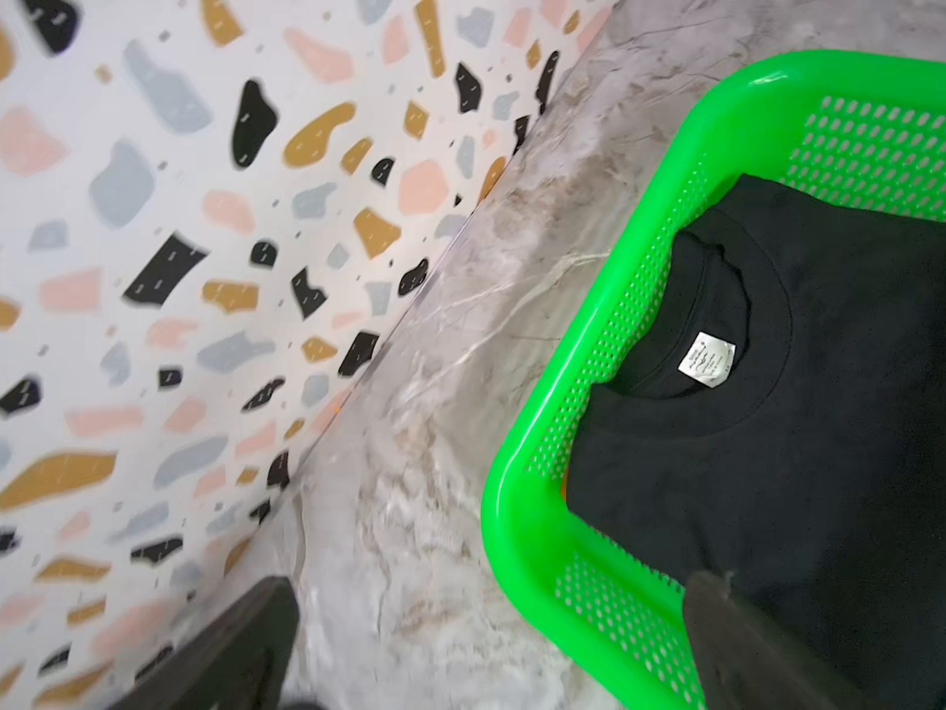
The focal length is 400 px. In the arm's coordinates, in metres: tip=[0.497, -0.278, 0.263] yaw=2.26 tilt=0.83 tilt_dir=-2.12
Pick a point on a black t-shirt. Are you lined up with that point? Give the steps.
Black t-shirt: at (859, 477)
Going straight down, the gripper lands at: (591, 530)
Gap right in the image ~ 0.154 m
Gap up in the image ~ 0.030 m
Image right, in the arm's axes = (cos(yaw), sin(yaw)) = (cos(2.26), sin(2.26)) = (-0.636, 0.772)
Image up, in the arm's axes = (-sin(yaw), cos(yaw)) = (-0.772, -0.636)
Move = gap right * image right + gap up * image up = 0.154 * (-0.636, 0.772) + 0.030 * (-0.772, -0.636) = (-0.121, 0.100) m
Goal = tip + move = (0.497, -0.278) + (-0.121, 0.100) = (0.376, -0.178) m
Distance to move = sqrt((-0.121)**2 + 0.100**2) = 0.157 m
Lined up (within 0.02 m)? 0.157 >= 0.02, so no
